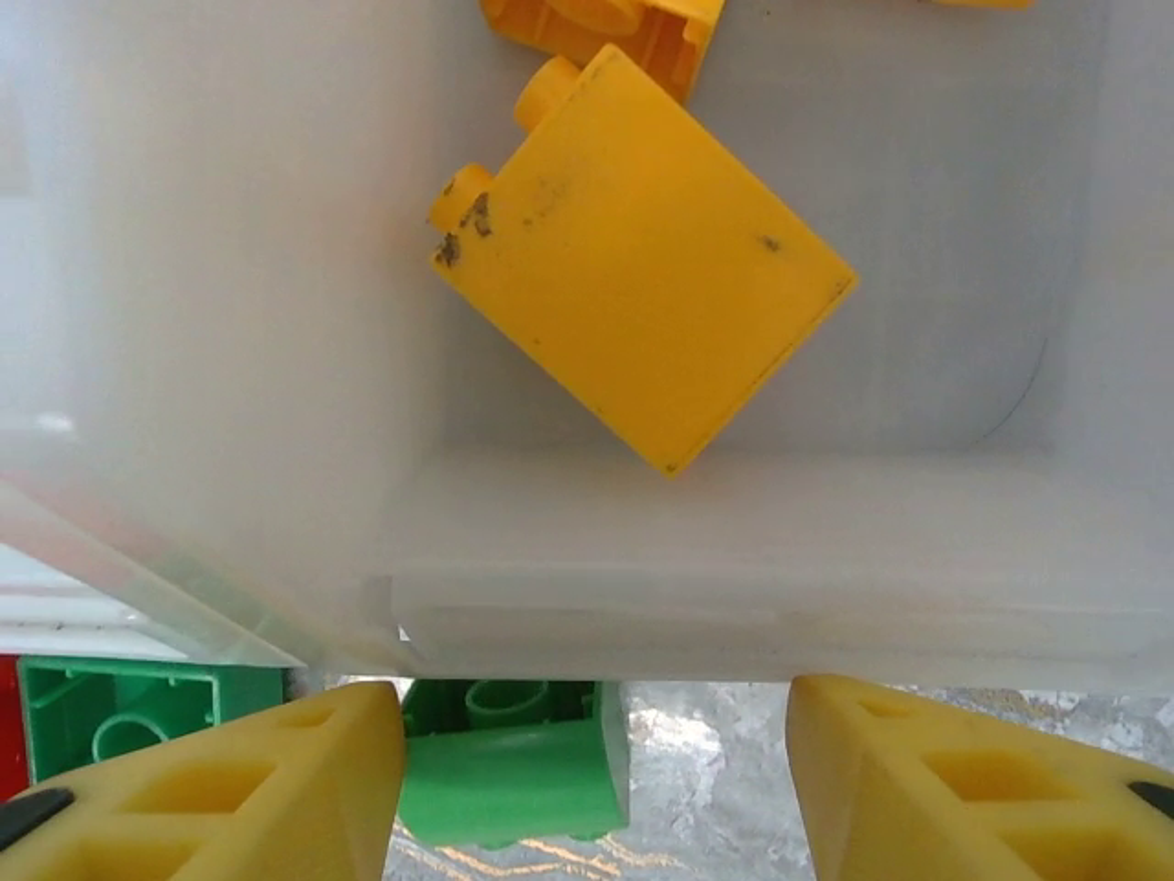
Width-wise, the orange-yellow lego near (x=626, y=252) comes in at 3.8 cm.
Depth-wise, of the green lego near (x=92, y=711) and the orange-yellow lego near (x=626, y=252), the nearer is the orange-yellow lego.
